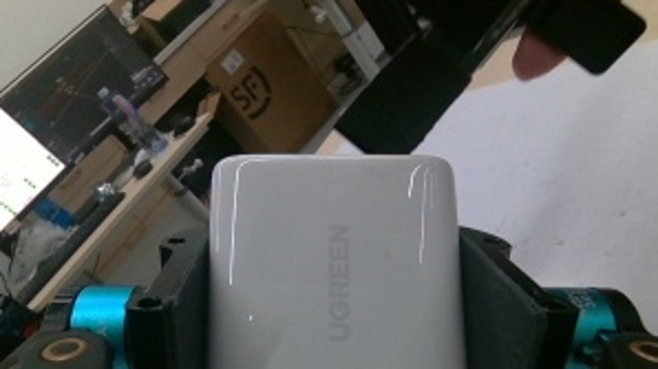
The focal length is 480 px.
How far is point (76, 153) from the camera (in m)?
1.672
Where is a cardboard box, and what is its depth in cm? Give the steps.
Location: (279, 104)
Endpoints: (226, 47), (310, 137)
Apparent span = sqrt((310 - 226)^2 + (137 - 47)^2) = 123 px
Real span ≈ 65.9 cm
Depth = focal length * real span / apparent span = 480 * 65.9 / 123 = 257.2 cm
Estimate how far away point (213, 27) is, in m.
2.619
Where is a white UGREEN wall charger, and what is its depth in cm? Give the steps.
Location: (336, 352)
Endpoints: (210, 290), (458, 290)
Apparent span = 458 - 210 = 248 px
Real span ≈ 4.1 cm
Depth = focal length * real span / apparent span = 480 * 4.1 / 248 = 7.9 cm
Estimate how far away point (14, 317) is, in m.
2.467
